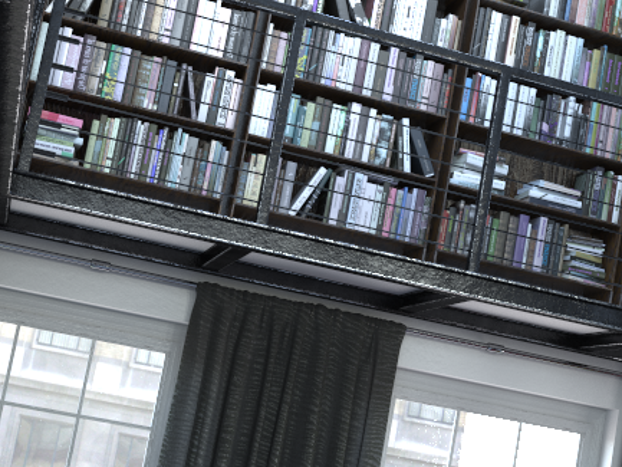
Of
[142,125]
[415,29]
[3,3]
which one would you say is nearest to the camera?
[3,3]

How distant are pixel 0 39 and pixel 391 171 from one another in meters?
3.06

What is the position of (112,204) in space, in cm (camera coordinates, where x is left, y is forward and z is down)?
(69, 451, -10)

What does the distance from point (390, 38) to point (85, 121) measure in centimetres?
141

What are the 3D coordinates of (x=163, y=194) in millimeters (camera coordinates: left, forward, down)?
(615, 5360, -160)

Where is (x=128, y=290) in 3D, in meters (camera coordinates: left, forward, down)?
(0.77, 5.41, 0.24)

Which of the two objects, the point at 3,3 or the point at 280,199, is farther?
the point at 280,199

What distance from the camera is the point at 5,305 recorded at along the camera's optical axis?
540 centimetres

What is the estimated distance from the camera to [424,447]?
19.0 ft

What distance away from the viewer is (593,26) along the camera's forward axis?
5810 mm

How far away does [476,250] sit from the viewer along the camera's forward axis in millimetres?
4814

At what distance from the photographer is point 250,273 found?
18.0 ft

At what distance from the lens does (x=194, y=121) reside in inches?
208

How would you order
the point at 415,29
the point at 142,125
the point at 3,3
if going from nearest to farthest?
the point at 3,3, the point at 142,125, the point at 415,29

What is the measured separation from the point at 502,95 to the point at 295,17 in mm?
854

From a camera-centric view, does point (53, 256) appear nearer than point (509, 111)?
Yes

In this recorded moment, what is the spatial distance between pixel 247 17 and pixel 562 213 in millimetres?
1626

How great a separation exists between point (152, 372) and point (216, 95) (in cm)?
123

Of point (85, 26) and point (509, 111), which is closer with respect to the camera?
point (85, 26)

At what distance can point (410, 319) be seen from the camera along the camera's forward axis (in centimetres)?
570

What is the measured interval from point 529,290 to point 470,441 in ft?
4.07

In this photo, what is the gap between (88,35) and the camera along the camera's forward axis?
5243 millimetres

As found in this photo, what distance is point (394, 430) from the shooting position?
5766mm
